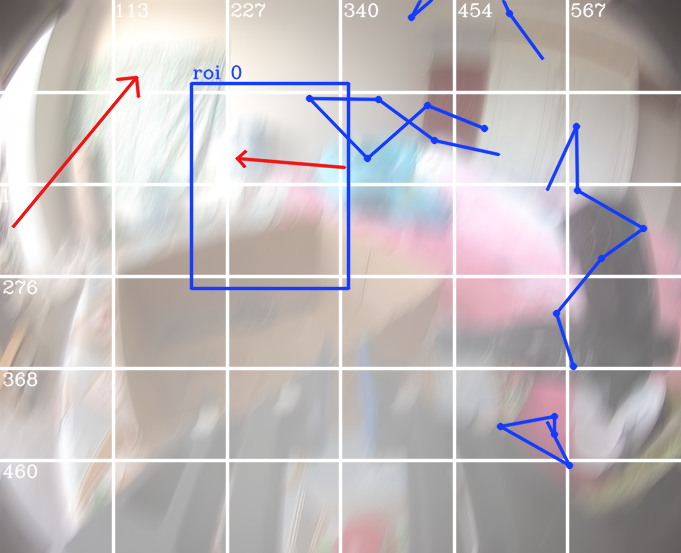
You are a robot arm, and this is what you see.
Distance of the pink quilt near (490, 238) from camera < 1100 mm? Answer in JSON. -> {"estimate": true}
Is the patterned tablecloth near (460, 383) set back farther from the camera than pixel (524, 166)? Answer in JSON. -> {"estimate": false}
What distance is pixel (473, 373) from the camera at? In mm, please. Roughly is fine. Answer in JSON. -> {"estimate_mm": 286}
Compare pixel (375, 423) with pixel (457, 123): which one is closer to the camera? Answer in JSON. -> {"estimate": "pixel (375, 423)"}
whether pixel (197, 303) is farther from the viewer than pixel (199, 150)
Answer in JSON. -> {"estimate": false}
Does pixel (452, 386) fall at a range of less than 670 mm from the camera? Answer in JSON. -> {"estimate": true}
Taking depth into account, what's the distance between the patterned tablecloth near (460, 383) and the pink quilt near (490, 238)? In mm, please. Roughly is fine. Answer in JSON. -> {"estimate_mm": 346}
